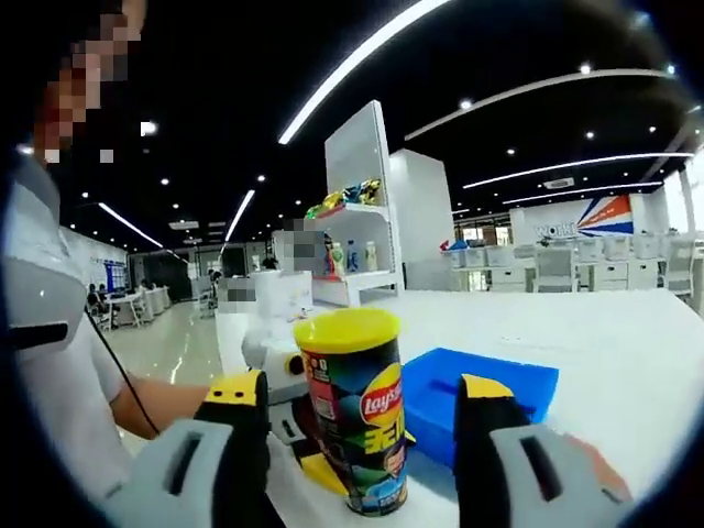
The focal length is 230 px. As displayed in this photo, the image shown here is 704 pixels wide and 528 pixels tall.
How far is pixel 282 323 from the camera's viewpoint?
94.1 centimetres

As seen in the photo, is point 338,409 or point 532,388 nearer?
point 338,409

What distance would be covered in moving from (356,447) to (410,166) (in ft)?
11.052

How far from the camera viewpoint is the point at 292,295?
1.103 meters

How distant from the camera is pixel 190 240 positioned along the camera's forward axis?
5332 mm

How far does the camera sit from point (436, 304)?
1.037m

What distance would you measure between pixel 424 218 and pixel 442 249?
51.8cm

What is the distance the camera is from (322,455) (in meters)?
0.138

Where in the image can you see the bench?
[616,330]

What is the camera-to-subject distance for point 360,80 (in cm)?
198.8

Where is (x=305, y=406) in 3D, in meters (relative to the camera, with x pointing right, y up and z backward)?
(-0.064, -0.153, -0.211)

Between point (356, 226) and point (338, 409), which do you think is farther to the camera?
point (356, 226)

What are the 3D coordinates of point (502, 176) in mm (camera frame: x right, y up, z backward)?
(3065, 1962, -4230)

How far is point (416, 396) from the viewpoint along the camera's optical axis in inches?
13.30

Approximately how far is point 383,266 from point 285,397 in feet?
3.956

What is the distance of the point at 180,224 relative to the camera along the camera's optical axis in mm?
4752

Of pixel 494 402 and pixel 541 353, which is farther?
pixel 541 353

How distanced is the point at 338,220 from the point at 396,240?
14.86 inches
